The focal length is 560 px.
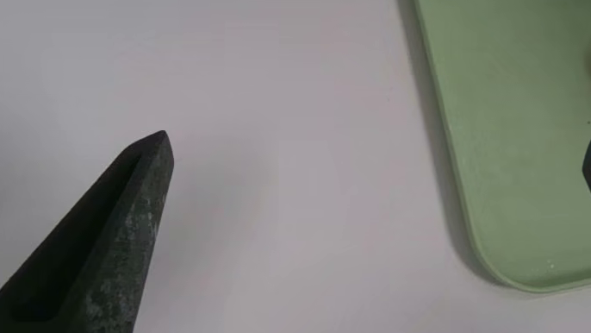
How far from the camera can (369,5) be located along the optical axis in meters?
0.320

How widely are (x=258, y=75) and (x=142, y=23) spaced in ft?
0.229

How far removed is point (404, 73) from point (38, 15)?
0.666 ft

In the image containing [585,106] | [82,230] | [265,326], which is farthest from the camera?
[585,106]

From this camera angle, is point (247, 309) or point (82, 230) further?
point (247, 309)

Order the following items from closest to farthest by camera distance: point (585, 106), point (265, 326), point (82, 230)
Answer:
1. point (82, 230)
2. point (265, 326)
3. point (585, 106)

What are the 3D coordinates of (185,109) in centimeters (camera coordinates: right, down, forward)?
(-5.8, -3.0, 30.0)

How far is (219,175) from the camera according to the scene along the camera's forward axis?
292 mm

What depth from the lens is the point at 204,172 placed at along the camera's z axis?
0.958 feet

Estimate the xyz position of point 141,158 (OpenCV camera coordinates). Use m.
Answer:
(-0.030, -0.002, 0.113)

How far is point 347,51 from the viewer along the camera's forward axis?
31.2 centimetres

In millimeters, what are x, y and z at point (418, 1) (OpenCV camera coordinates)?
(70, -93, 311)

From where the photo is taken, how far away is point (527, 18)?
31.9 centimetres

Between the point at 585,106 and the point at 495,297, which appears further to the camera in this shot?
the point at 585,106

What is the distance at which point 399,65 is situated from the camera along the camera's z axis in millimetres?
311

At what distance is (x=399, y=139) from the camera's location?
0.984ft

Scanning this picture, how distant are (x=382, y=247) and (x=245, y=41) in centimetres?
13.5

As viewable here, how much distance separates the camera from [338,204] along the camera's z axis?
29.0cm

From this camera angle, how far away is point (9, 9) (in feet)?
1.020

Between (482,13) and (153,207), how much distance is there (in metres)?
0.266

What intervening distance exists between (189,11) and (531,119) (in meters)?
0.200

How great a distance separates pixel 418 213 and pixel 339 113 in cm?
6.9

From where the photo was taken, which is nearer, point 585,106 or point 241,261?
point 241,261
